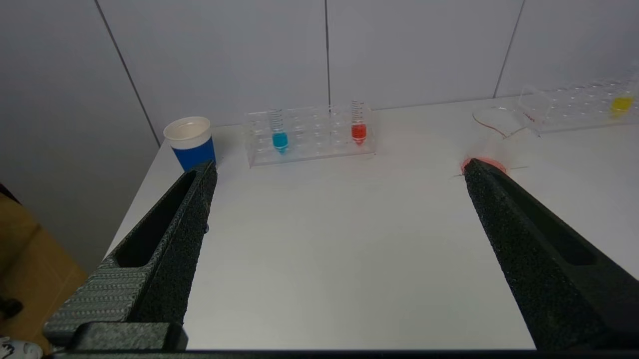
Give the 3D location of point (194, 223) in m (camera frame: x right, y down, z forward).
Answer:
(-0.038, 0.014, 0.100)

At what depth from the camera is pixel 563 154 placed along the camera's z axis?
55.4cm

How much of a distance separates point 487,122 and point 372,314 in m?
0.489

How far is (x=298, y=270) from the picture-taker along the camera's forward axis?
0.414 metres

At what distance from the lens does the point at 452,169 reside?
54.8cm

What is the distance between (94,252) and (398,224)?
104.6cm

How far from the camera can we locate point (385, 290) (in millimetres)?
384

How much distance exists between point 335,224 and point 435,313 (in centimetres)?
17.6

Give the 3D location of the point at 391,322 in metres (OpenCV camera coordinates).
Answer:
(0.083, 0.160, 0.354)

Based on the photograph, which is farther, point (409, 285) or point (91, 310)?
point (409, 285)

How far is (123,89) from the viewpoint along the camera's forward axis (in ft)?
2.184

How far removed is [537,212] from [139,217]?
1.809ft

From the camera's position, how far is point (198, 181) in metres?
0.105

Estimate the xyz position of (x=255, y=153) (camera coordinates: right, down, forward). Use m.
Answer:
(-0.115, -0.044, 0.611)

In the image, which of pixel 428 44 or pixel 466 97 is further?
pixel 466 97

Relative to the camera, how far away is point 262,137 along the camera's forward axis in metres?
0.612

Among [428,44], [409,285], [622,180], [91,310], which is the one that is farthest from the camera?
[428,44]

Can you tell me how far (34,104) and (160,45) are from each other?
1.055 ft

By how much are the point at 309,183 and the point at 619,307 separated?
1.603 feet

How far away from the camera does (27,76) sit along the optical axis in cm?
63.2

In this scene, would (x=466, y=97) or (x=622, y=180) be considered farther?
(x=466, y=97)

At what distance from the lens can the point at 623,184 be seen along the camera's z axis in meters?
0.489

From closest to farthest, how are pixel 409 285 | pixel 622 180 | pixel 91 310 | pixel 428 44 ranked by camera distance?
pixel 91 310
pixel 409 285
pixel 622 180
pixel 428 44
